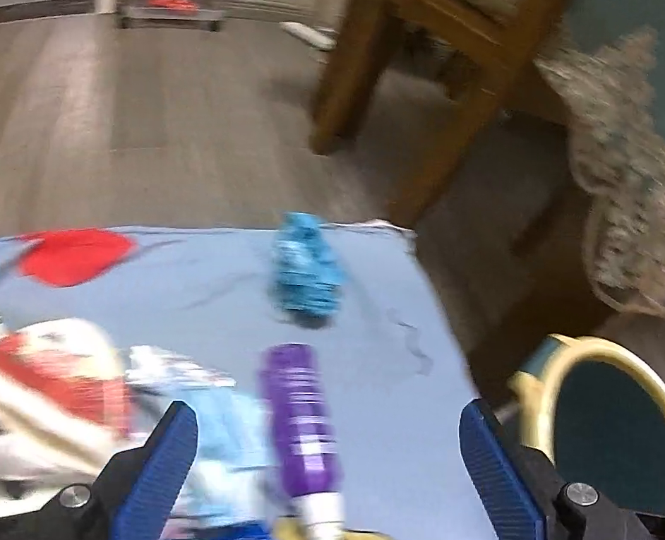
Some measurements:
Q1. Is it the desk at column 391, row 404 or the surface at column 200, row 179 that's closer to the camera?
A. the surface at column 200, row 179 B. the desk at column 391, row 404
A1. B.

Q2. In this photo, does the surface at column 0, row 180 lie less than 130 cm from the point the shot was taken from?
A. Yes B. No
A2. A.

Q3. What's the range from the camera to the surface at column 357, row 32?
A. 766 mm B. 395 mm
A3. A.

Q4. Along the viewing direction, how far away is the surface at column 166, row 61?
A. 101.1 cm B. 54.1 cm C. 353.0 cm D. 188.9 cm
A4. A.

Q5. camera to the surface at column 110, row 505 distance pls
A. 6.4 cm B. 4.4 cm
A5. A.

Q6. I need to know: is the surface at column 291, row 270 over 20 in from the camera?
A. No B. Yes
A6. A.

